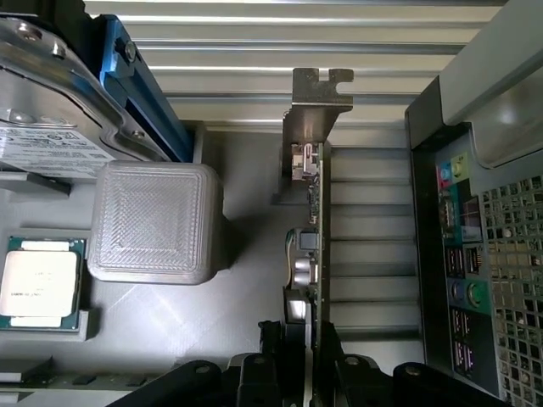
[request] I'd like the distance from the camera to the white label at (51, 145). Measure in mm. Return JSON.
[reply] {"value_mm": 139}
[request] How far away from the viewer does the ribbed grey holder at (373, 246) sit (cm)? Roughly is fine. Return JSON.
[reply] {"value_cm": 22}
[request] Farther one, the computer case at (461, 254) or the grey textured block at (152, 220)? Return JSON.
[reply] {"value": "computer case"}
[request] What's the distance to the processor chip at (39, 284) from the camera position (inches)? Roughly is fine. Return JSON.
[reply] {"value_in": 8}
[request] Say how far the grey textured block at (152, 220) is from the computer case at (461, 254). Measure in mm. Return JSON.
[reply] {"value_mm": 174}
